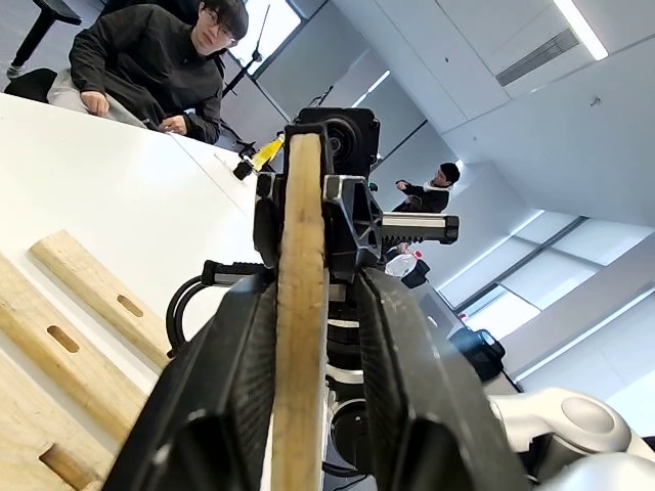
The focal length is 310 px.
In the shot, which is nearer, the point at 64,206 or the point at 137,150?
the point at 64,206

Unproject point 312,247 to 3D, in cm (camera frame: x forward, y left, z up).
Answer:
(8.6, 0.4, 0.4)

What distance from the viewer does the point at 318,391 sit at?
0.08 metres

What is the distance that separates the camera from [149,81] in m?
1.25

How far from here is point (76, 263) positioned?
0.32 m

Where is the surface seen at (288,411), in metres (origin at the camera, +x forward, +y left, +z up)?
(0.080, 0.010, -0.039)

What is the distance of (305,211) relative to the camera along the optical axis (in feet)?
0.29

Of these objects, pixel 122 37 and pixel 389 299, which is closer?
pixel 389 299

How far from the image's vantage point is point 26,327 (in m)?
0.24

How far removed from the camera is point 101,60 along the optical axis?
1.14 m

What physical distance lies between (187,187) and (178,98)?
890 millimetres

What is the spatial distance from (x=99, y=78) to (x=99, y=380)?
1.27 metres

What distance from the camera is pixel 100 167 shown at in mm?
501

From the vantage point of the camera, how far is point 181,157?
0.80 m

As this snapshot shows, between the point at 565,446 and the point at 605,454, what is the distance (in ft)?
0.09

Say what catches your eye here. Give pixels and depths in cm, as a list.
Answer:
- leg (302,308): 8.2 cm

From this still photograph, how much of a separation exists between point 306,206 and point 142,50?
1.55 m

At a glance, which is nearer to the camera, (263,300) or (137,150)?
(263,300)
